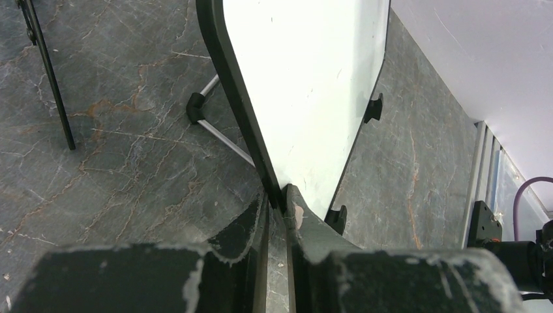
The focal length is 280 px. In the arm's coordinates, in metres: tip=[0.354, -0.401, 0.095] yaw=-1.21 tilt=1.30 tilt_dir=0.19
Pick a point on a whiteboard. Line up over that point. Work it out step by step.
Whiteboard: pixel (308, 44)
Spot straight below the gripper: (222, 216)
Error right in the picture ≈ -0.010 m, after correcting for the viewing angle (in raw pixels, the point is right of the landing spot)
Error up in the picture ≈ 0.058 m
Picture right, in the arm's axes = (cos(yaw), sin(yaw)) = (cos(-1.21), sin(-1.21)) = (0.353, -0.936)
Picture up, in the arm's axes = (-sin(yaw), cos(yaw)) = (0.936, 0.353)
Move = error right × picture right + error up × picture up = -0.010 × (0.353, -0.936) + 0.058 × (0.936, 0.353) = (0.051, 0.030) m
Target = tip + move = (0.354, -0.401) + (0.051, 0.030) = (0.405, -0.371) m
Length of the move = √(0.051² + 0.030²) = 0.059 m
Lined up before moving (within 0.02 m)? 0.059 ≥ 0.02, so no
